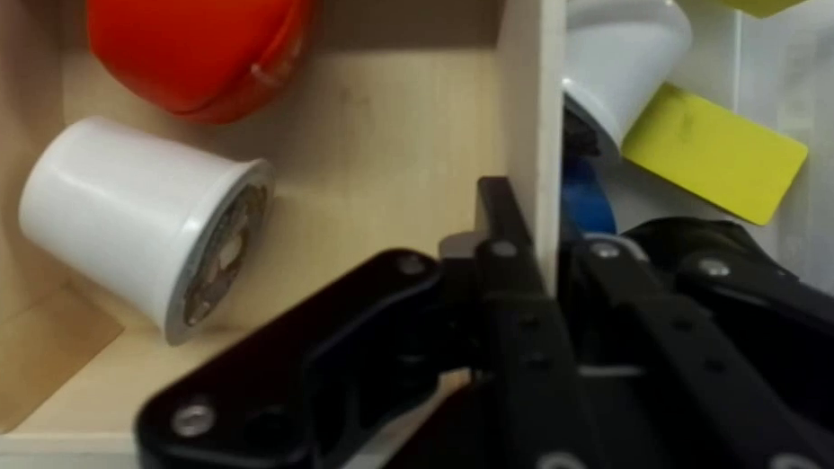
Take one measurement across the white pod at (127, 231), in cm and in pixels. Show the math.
Real span ≈ 3.8 cm
Edges: (92, 280), (191, 147)
Span in pixels = sqrt((191 - 92)^2 + (280 - 147)^2) = 166 px
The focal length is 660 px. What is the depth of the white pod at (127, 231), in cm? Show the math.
Depth = focal length * real span / span in pixels = 660 * 3.8 / 166 = 15.1 cm
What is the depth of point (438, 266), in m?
0.121
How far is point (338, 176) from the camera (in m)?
0.193
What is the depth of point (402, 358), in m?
0.121
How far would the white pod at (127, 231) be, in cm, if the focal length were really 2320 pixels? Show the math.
Depth = focal length * real span / span in pixels = 2320 * 3.8 / 166 = 53.1 cm
